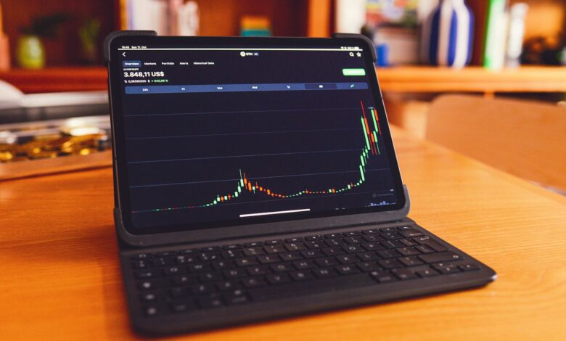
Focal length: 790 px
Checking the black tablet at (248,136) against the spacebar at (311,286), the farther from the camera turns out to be the black tablet.
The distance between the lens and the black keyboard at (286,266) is 21.7 inches.
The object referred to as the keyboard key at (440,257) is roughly 1.2 inches long.
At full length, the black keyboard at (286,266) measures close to 9.3 inches.
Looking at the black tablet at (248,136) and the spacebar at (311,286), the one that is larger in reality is the black tablet.
